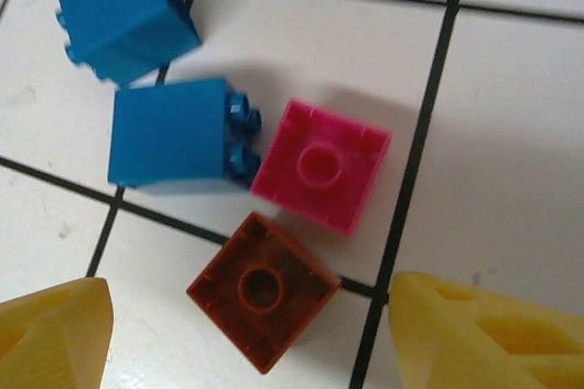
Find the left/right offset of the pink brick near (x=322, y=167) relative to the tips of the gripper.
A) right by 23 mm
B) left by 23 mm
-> A
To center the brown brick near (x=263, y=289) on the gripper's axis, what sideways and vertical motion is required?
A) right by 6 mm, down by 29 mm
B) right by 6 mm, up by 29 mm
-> A
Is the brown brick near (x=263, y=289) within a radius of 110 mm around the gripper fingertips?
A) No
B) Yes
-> B
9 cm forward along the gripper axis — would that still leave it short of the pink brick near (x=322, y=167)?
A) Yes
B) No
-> B
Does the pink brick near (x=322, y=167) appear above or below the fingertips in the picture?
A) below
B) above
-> B
